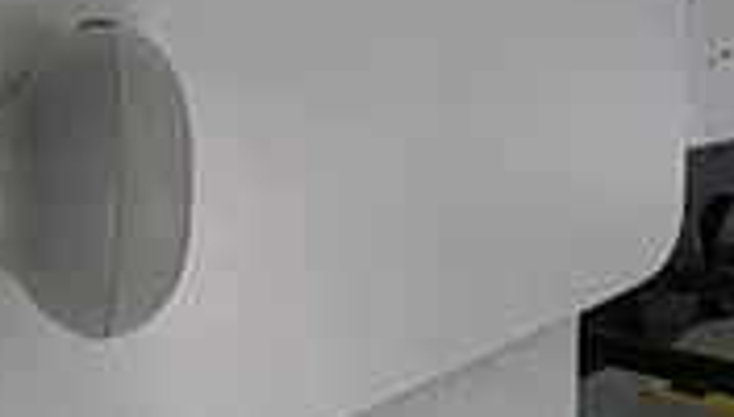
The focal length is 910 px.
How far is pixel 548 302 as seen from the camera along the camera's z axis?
1.418ft

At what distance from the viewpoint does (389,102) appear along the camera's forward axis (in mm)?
333

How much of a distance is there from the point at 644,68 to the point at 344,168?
0.710 ft

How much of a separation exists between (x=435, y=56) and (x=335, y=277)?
0.307 feet

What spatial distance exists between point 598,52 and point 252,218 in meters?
0.220

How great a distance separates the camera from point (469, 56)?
36.5cm

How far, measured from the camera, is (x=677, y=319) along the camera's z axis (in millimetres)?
2307

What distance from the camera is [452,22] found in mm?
355

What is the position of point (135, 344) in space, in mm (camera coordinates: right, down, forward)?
(-68, 40, 259)

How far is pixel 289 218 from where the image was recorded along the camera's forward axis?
0.991 ft

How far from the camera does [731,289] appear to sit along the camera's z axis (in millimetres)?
2169

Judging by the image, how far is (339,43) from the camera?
310 millimetres

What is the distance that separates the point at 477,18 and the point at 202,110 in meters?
0.142

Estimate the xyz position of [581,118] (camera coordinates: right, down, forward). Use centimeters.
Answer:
(9.5, -4.2, 43.5)

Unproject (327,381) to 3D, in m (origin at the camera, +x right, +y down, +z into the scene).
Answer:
(-0.015, 0.061, 0.325)

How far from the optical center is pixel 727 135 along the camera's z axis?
252.6 centimetres
